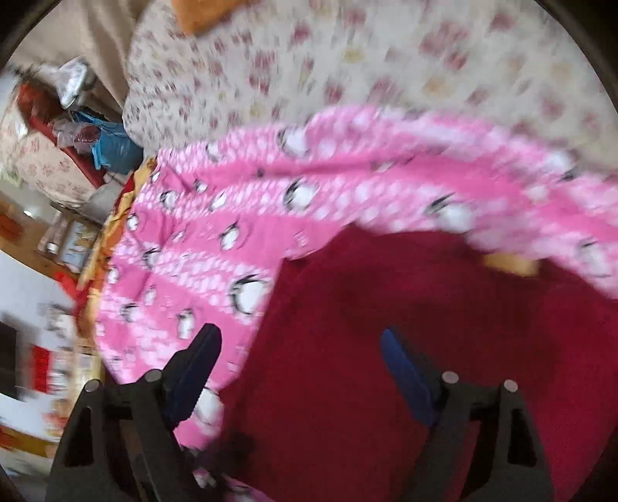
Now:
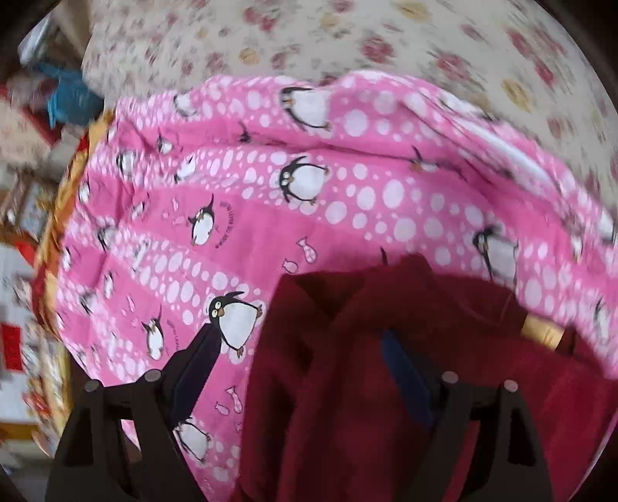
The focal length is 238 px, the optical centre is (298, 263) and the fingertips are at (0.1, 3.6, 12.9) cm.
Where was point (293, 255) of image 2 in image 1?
[291, 244]
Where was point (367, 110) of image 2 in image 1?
[331, 136]
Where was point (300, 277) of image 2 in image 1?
[294, 258]
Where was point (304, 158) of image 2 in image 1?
[300, 180]
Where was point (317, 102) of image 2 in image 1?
[298, 138]
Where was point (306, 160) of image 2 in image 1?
[302, 181]
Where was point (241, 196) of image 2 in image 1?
[257, 213]
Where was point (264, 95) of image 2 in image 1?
[268, 139]
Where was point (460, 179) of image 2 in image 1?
[412, 169]
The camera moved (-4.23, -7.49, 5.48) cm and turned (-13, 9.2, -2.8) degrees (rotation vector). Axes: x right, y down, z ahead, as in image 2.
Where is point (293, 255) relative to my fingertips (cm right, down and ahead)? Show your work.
Match in image 1: (291, 244)
Lens distortion: small
Without the rotation = (291, 244) rotated by (13, -9.2, 2.8) degrees = (253, 185)
Parallax in y = 185 - 255 = -70 px
Pixels from centre = 185 - 263 = -78 px
Depth = (focal length * move down - pixels from centre * move ahead) / parallax = (238 * (-7.49) - (-78) * 5.48) / (-70) = (-1782.62 - (-427.44)) / (-70) = -1355.18 / (-70) = 19.4 cm
Right of the camera = (x - centre x) * depth / focal length = (293 - 298) * 19.4 / 238 = -0.4 cm
Down from the camera = (y - centre y) * depth / focal length = (255 - 263) * 19.4 / 238 = -0.7 cm
From the fingertips = (right, down, depth) - fingertips = (-0.4, -0.7, 19.4) - (0.1, 3.6, 12.9) = (-0.5, -4.3, 6.5) cm
Would the fingertips close on that exact spot? no
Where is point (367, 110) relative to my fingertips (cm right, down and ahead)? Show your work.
Match in image 1: (331, 136)
Lens distortion: too large to triangulate
Depth by eye ≈ 14.8 cm
Right of the camera ≈ 5.3 cm
Down from the camera ≈ -11.7 cm
From the fingertips = (right, down, depth) - fingertips = (5.3, -11.7, 14.8) - (0.1, 3.6, 12.9) = (5.2, -15.3, 1.9) cm
Would the fingertips close on that exact spot? no
